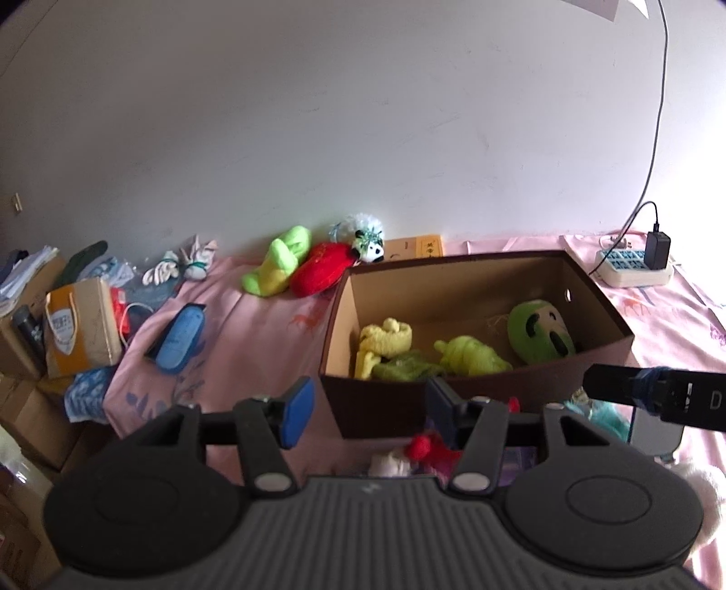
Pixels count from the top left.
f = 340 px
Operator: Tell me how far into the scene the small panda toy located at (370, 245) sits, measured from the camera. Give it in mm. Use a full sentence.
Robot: The range from the camera to the small panda toy located at (370, 245) is 673 millimeters.
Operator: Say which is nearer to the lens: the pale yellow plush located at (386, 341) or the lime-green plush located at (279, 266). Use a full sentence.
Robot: The nearer to the camera, of the pale yellow plush located at (386, 341) and the lime-green plush located at (279, 266), is the pale yellow plush.
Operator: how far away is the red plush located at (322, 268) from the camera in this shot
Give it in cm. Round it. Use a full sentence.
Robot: Relative to the camera, the red plush located at (322, 268) sits at a depth of 63 centimeters.
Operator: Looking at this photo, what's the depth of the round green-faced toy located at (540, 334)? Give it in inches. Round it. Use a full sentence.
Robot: In this image, the depth of the round green-faced toy located at (540, 334) is roughly 14 inches.
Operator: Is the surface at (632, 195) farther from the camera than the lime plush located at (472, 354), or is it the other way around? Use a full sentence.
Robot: Between the lime plush located at (472, 354) and the surface at (632, 195), the one that lies farther from the camera is the surface at (632, 195).
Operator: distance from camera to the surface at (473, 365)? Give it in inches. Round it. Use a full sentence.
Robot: From where the picture was taken, the surface at (473, 365) is about 14 inches away.
